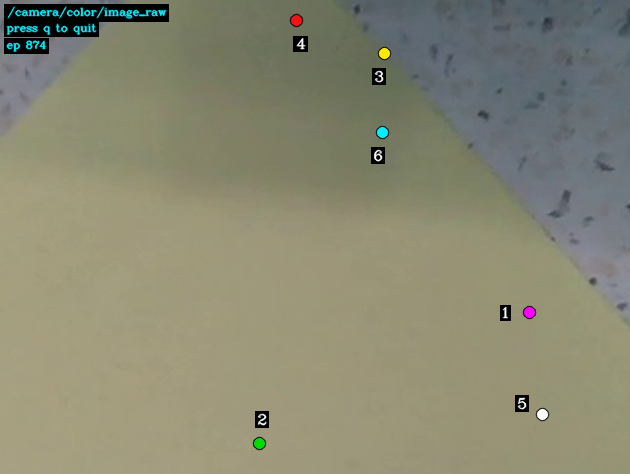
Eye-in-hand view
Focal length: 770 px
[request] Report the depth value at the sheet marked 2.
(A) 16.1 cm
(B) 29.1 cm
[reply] A
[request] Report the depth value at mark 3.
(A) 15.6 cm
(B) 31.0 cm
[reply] A
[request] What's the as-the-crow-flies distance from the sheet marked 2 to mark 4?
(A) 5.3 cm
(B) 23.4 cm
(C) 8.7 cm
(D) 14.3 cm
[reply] C
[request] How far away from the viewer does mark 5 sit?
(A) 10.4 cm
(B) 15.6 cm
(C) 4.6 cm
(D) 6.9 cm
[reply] B
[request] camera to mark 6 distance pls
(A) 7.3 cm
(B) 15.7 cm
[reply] B
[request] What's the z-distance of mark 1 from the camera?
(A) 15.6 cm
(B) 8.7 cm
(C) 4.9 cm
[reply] A
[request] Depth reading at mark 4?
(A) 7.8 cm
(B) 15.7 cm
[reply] B
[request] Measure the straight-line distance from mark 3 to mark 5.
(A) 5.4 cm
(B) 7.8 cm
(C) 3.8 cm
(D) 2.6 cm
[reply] B
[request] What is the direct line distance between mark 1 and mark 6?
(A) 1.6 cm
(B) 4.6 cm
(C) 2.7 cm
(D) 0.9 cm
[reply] B
